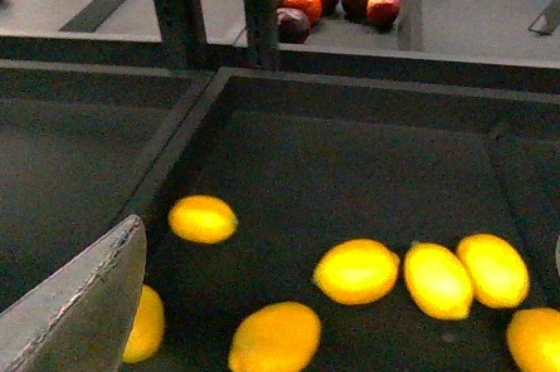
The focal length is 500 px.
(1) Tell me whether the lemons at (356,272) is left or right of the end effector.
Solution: right
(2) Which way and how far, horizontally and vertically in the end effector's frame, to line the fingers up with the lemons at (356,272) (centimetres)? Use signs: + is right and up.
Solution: [3.9, -31.9]
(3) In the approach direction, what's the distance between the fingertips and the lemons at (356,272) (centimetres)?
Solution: 29.5
